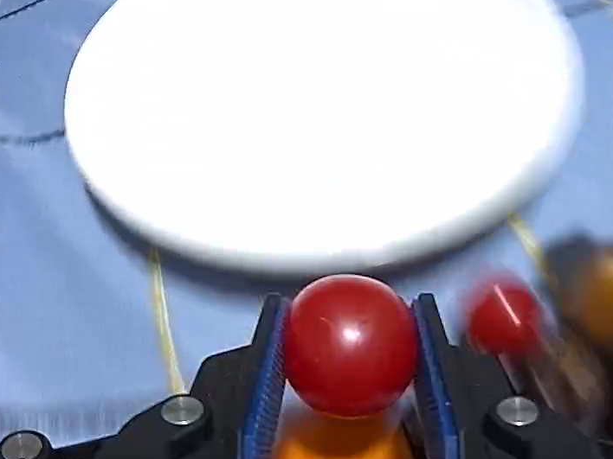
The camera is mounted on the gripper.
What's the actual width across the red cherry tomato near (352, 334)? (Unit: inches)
Approximately 1.1 inches
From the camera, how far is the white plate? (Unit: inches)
Approximately 10.7 inches
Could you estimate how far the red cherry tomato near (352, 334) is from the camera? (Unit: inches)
Approximately 4.0 inches
